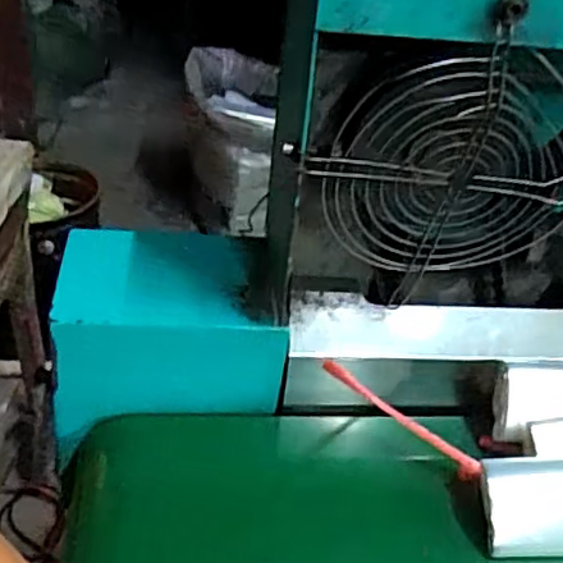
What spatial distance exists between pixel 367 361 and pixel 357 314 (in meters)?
0.036

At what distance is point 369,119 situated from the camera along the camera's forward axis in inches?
17.50

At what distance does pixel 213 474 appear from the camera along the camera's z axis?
598 millimetres

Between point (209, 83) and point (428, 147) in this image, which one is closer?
point (428, 147)

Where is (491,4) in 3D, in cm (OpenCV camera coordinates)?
(11.3, -14.7, 40.5)

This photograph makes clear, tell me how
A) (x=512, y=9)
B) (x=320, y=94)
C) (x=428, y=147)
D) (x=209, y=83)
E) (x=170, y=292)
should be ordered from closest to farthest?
(x=512, y=9) < (x=428, y=147) < (x=320, y=94) < (x=170, y=292) < (x=209, y=83)

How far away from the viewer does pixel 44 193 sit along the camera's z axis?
4.847ft

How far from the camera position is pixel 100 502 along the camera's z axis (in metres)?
0.589

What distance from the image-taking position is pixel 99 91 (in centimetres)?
255.2

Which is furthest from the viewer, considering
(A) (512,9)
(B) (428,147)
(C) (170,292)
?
(C) (170,292)

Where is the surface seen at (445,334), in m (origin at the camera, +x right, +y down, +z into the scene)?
(0.125, 0.041, 0.571)

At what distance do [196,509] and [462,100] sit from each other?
366 millimetres

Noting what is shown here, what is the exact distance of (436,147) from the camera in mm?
459

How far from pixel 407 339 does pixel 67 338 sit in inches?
9.75

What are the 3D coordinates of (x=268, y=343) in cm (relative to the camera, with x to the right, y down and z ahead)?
(-0.9, 4.5, 54.3)

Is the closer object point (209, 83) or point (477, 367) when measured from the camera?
point (477, 367)

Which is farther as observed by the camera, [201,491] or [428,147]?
[201,491]

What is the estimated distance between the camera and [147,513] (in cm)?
59.2

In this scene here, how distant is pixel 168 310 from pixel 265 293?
7.3cm

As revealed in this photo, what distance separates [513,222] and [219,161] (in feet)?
4.587

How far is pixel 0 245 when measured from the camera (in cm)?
114.7

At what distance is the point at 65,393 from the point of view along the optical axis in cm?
56.0

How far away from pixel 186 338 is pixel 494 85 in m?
0.267
